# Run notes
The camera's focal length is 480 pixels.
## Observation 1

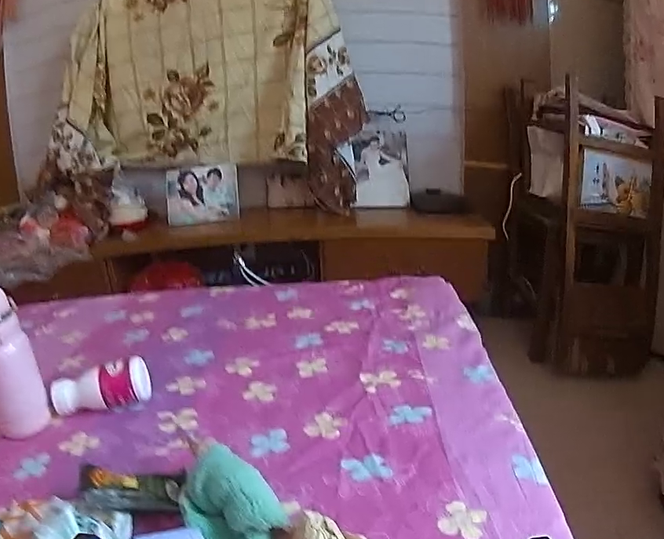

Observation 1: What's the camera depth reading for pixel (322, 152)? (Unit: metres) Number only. 1.48
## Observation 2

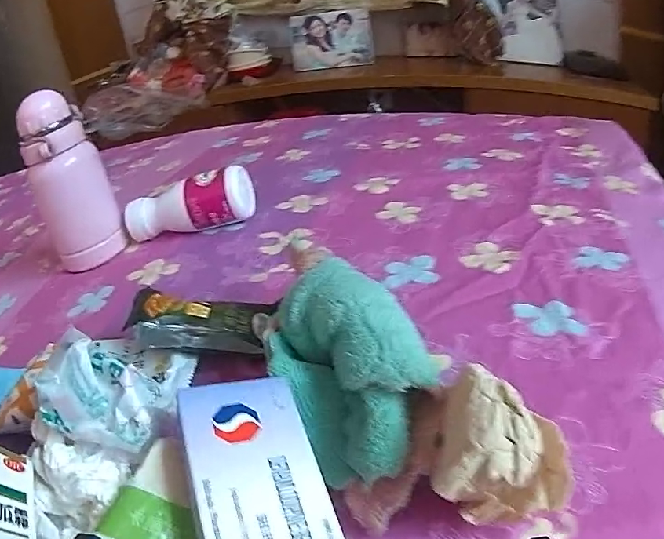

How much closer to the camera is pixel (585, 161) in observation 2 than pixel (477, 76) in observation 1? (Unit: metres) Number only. 1.16
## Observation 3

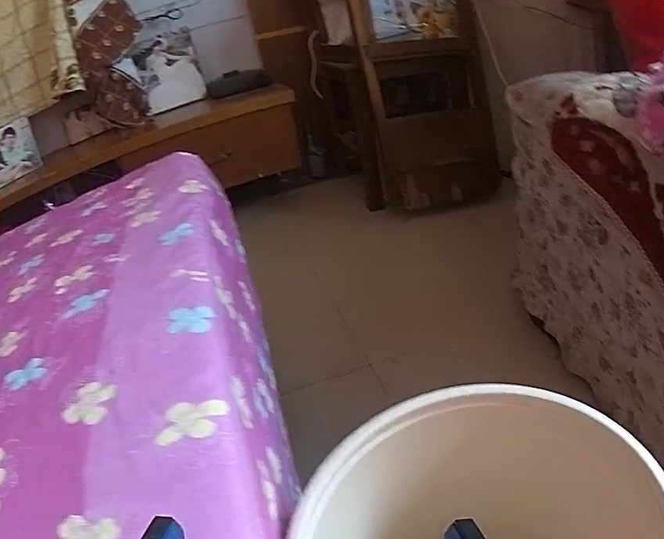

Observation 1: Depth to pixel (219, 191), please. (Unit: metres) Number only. 1.63
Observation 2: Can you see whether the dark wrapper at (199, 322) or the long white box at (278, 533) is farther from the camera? dark wrapper
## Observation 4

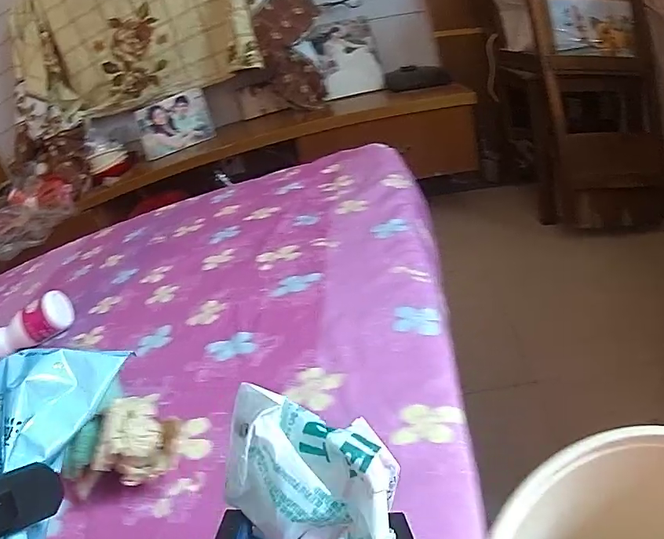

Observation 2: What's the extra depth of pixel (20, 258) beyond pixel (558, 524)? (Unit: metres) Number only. 0.32
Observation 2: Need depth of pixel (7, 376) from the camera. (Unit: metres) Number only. 0.26
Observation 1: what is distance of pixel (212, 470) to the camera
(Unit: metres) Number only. 0.31
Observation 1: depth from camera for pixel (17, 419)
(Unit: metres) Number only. 0.41
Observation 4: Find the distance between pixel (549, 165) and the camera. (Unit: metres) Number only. 1.26
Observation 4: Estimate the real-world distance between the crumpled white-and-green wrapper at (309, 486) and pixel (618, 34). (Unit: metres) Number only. 1.48
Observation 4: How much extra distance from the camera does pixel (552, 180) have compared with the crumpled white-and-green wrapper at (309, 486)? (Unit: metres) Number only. 1.19
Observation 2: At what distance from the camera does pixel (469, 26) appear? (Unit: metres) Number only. 1.25
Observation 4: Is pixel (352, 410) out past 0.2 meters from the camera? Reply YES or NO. YES
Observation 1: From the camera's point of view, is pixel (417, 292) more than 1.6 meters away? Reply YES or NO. NO
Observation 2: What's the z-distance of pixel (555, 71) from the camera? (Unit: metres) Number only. 1.29
